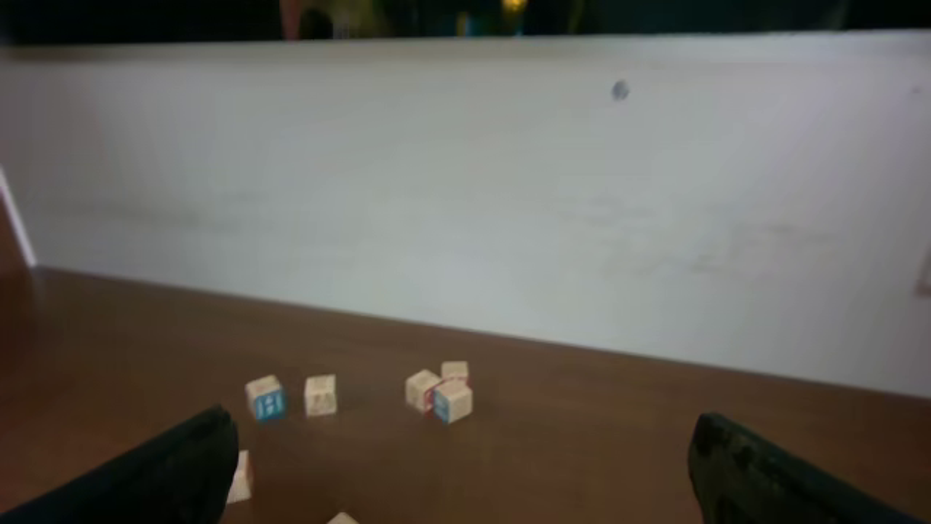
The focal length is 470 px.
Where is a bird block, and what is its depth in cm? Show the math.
Pixel: (322, 384)
Endpoints: (318, 375), (321, 414)
Size in pixels = √((321 - 318)² + (414 - 375)²) = 39 px
Physical size ≈ 4.2 cm
Depth = focal length × physical size / size in pixels = 470 × 4.2 / 39 = 50.6 cm
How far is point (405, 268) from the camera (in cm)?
68.8
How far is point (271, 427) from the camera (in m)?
0.489
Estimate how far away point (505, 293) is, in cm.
65.7
